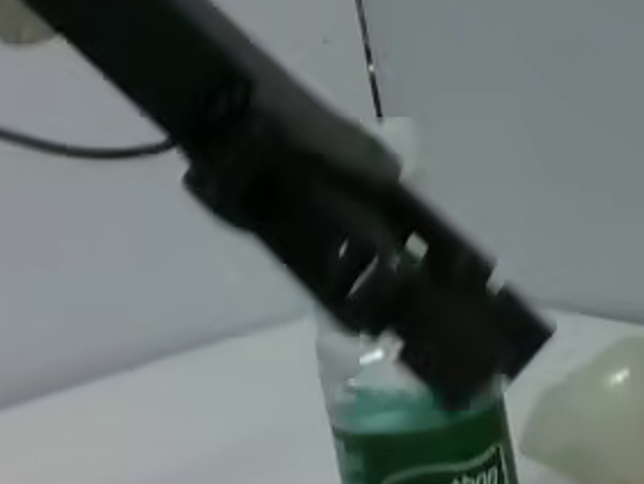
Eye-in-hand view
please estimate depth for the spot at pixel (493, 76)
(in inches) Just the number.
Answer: 34.7
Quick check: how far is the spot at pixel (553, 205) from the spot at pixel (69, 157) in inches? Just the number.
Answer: 12.4
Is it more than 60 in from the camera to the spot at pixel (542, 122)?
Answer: no
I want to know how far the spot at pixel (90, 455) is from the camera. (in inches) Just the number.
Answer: 30.9
